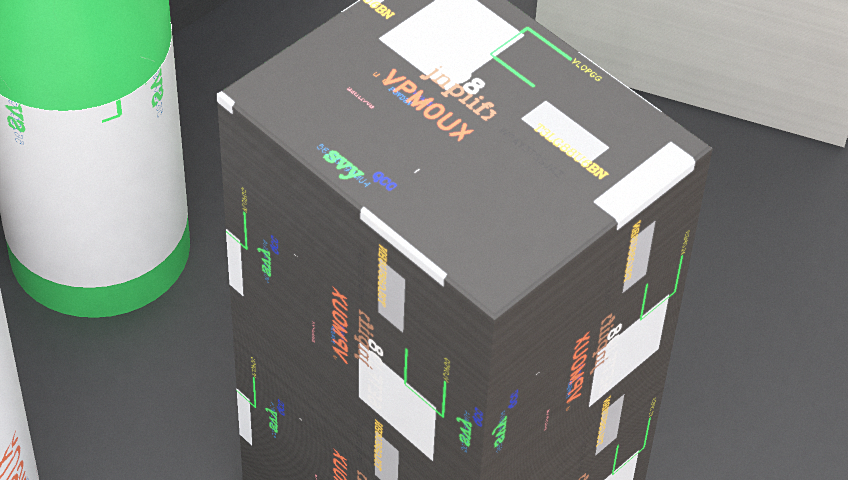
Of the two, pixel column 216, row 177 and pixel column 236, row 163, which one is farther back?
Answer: Pixel column 216, row 177.
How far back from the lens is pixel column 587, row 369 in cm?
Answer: 49.1 centimetres from the camera.
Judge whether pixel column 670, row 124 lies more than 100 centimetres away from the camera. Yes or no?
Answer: No.
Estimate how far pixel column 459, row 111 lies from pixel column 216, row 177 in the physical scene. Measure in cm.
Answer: Approximately 22.5 centimetres.
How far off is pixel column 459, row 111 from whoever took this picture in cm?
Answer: I'd estimate 47.1 centimetres.
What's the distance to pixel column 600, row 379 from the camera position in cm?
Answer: Estimated at 50.1 centimetres.
